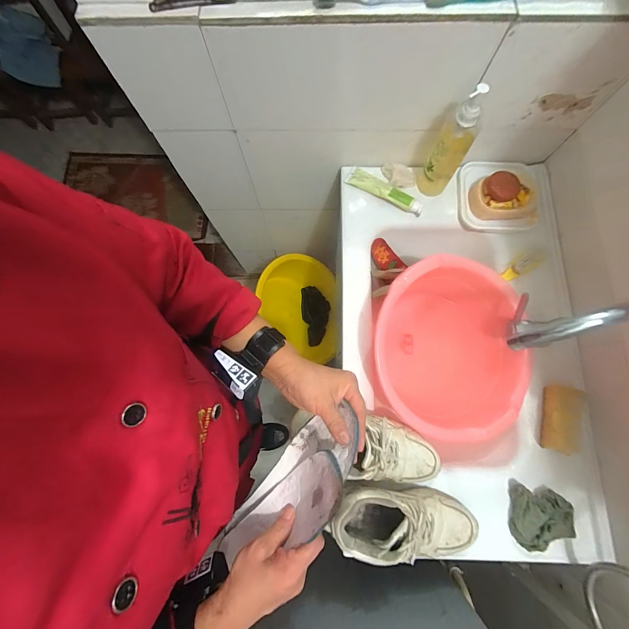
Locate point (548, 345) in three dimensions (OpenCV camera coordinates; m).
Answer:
(0.465, 0.063, 0.610)

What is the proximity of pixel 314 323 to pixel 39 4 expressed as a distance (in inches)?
70.87

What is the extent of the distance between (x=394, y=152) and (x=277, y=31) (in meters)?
0.34

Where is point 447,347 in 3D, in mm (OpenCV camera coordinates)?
(301, 75, 690)

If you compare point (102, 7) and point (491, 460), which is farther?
point (491, 460)

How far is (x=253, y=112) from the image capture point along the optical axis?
1.979 ft

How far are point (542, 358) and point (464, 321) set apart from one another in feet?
0.52

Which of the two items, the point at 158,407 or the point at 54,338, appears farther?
the point at 158,407

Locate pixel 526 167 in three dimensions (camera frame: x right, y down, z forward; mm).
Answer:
(491, -340, 711)

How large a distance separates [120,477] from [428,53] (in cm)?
67.0

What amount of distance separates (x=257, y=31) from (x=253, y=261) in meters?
0.84

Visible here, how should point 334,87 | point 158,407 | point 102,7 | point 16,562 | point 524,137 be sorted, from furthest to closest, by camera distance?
point 524,137 → point 334,87 → point 102,7 → point 158,407 → point 16,562

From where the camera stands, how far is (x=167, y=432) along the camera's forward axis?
0.771 feet

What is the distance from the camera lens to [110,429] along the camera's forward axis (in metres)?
0.20

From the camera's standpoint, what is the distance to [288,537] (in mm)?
354

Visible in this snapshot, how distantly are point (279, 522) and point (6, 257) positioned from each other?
1.195 feet

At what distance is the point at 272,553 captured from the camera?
34.0 centimetres

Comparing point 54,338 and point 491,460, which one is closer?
point 54,338

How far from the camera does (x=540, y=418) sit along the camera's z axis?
0.60 meters

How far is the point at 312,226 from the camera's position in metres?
1.03

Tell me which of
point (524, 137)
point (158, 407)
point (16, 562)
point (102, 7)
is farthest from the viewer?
point (524, 137)

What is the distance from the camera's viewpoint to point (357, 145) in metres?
0.69

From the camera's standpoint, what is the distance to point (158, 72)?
51.5 cm
